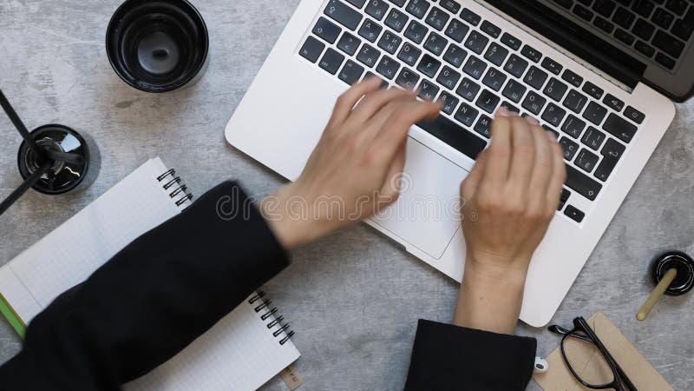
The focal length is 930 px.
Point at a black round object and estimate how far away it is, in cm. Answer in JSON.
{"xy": [60, 169], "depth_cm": 80.2}
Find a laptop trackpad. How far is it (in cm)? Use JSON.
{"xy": [426, 201], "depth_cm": 79.8}
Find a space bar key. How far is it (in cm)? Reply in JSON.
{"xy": [455, 135], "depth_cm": 79.5}
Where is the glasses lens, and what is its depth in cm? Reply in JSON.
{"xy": [587, 361], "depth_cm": 82.5}
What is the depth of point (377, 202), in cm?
77.7
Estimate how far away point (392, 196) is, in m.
0.778
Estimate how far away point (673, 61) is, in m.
0.772
